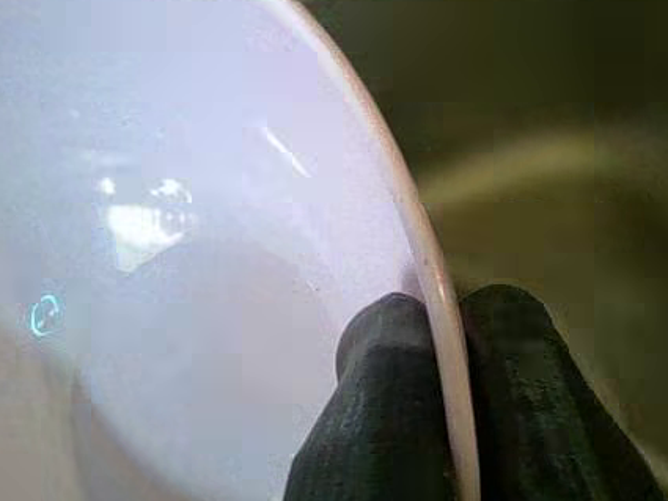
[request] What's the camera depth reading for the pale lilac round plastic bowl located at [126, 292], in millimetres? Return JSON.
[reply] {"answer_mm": 135}
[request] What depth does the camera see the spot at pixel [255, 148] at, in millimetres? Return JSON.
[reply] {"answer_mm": 115}
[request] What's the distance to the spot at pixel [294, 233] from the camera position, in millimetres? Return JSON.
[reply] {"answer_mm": 115}
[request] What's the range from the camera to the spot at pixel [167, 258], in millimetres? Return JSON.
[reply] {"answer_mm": 131}
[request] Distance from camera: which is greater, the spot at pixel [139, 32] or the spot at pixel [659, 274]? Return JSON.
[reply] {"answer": "spot at pixel [659, 274]"}
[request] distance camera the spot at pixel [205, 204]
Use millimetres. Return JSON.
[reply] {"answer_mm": 127}
